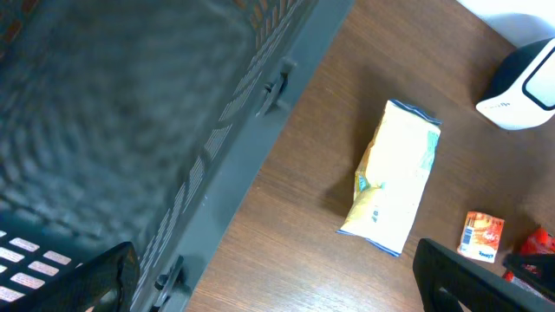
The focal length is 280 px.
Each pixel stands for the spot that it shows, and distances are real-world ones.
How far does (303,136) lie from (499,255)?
42.2 cm

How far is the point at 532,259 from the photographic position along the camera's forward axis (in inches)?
16.84

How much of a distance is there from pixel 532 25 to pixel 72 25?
66.4 centimetres

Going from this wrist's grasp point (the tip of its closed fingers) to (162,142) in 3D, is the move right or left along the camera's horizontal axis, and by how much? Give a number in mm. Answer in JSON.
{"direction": "left", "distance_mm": 149}

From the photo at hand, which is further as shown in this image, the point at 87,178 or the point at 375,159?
the point at 375,159

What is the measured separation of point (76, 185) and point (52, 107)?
0.099 meters

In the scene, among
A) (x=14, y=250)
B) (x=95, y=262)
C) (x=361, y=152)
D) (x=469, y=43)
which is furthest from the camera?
(x=469, y=43)

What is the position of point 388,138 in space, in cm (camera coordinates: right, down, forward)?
(15.9, -2.6, 40.3)

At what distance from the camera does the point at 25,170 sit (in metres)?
0.337

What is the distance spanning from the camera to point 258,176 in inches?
16.09

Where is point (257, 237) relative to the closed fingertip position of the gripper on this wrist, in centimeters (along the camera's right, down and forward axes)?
(-2.9, 8.5, 31.5)

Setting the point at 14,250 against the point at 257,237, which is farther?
the point at 257,237

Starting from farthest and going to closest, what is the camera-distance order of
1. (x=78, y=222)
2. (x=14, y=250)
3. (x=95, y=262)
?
1. (x=78, y=222)
2. (x=14, y=250)
3. (x=95, y=262)

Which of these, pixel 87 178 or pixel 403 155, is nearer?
pixel 87 178

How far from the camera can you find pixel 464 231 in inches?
18.78

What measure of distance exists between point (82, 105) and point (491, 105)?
602 mm

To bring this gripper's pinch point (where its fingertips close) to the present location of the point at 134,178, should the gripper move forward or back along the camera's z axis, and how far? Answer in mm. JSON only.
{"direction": "forward", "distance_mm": 264}

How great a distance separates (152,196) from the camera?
14.33 inches

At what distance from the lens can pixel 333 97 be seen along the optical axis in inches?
16.90

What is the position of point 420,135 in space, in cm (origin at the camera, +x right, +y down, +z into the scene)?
(21.0, -3.1, 41.3)

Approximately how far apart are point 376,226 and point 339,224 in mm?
58

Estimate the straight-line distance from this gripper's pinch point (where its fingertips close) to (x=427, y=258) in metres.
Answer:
0.048

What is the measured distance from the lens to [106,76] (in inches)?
13.86

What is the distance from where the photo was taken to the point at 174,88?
36.7 centimetres

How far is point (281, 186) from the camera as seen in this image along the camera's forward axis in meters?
0.416

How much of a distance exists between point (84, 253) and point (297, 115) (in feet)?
1.095

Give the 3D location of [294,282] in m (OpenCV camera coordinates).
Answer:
(0.025, 0.191, 0.423)
